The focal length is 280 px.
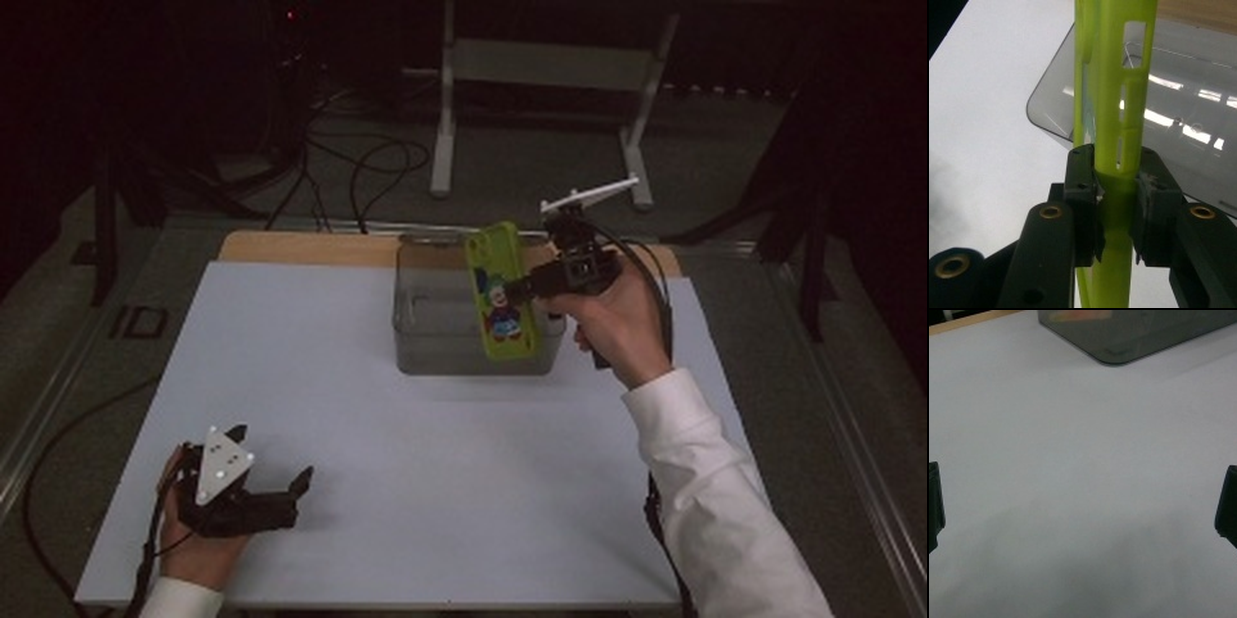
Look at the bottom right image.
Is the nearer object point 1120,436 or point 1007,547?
point 1007,547

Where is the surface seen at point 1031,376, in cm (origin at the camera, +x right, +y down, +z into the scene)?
(-5.0, -8.5, 26.3)

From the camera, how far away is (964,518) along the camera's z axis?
15.6 cm

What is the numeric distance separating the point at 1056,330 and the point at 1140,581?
0.956 ft

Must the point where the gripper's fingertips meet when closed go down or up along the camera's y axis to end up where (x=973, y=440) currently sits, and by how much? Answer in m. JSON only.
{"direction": "up", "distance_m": 0.024}

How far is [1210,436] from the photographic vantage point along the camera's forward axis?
205 millimetres

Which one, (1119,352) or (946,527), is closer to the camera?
(946,527)

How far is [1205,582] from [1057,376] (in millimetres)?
204

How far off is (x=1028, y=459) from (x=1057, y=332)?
0.659 feet

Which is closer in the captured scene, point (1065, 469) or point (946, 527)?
point (946, 527)

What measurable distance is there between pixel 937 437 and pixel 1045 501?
107 millimetres

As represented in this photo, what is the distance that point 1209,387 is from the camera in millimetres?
247

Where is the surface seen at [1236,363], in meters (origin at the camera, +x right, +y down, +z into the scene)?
(0.142, -0.094, 0.274)

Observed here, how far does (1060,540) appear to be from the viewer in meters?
0.148

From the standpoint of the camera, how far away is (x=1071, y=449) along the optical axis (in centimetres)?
19.6

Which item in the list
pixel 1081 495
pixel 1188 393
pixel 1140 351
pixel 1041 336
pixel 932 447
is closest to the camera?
pixel 1081 495

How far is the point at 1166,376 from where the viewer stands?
260 millimetres

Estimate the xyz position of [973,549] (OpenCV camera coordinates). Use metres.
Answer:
(-0.059, 0.046, 0.143)

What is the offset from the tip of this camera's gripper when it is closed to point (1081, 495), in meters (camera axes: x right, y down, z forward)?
(0.000, 0.012, 0.056)

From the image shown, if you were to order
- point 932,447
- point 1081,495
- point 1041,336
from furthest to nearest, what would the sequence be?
point 1041,336 → point 932,447 → point 1081,495

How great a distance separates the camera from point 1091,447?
0.644ft

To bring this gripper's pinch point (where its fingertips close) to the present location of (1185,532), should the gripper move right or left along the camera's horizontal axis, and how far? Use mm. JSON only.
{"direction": "right", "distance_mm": 56}

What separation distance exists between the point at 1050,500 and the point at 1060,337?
0.226 metres

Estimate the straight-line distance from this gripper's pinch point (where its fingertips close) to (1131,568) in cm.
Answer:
5.8

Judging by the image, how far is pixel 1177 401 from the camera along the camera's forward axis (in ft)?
0.766

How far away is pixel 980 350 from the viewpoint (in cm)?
30.2

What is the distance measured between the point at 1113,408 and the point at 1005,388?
3.95 inches
